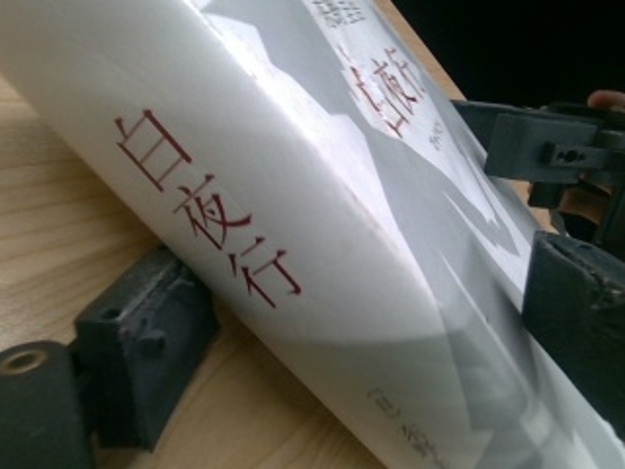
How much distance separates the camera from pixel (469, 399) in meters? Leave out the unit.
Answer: 0.073
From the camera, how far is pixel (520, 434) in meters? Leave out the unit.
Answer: 0.075
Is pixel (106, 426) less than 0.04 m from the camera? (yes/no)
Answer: no
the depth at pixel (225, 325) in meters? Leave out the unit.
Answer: 0.104
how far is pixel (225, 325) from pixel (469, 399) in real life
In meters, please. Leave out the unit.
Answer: 0.058
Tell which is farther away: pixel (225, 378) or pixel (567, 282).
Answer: pixel (225, 378)
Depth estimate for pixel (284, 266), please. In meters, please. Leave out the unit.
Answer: 0.068
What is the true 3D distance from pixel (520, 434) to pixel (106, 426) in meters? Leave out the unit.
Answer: 0.070
